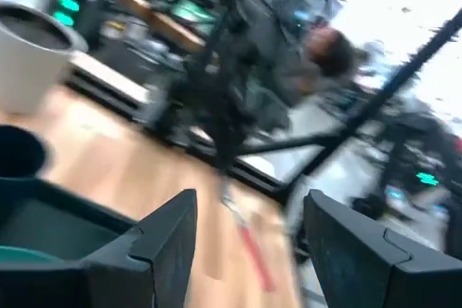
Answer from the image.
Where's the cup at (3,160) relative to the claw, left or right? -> left
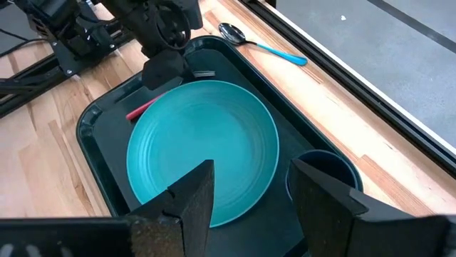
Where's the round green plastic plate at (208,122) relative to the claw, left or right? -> left
